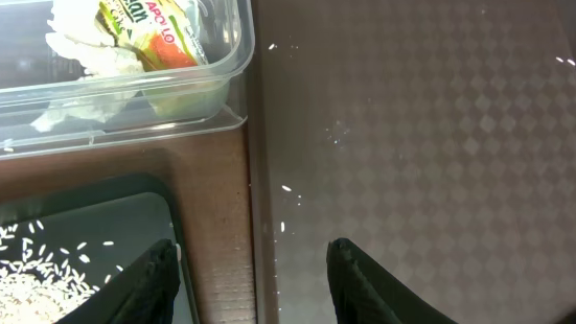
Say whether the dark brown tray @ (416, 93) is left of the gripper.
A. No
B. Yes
A

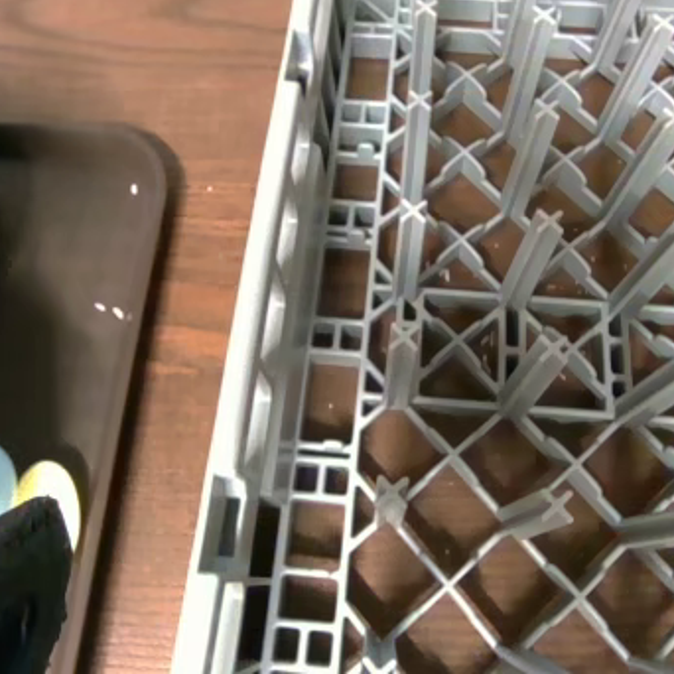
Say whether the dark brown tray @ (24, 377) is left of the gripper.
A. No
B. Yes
B

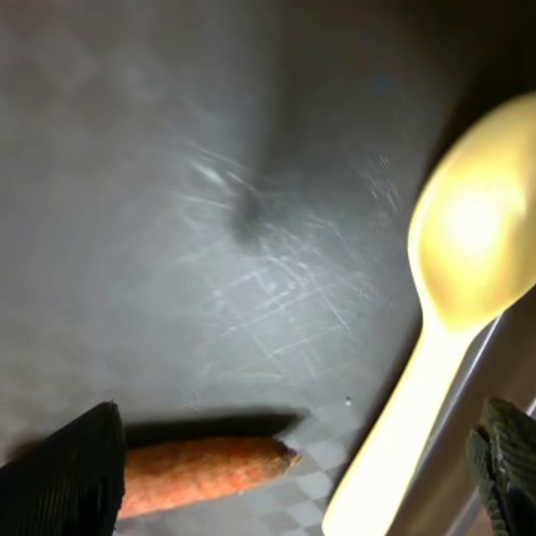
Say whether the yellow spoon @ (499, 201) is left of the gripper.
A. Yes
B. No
B

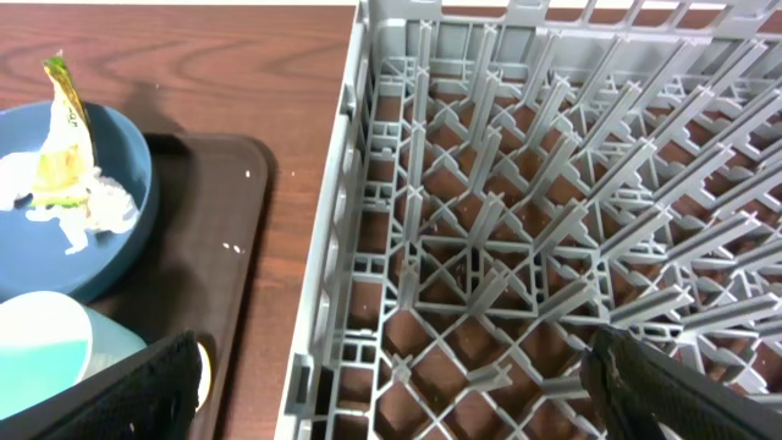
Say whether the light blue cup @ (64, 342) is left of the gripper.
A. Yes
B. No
A

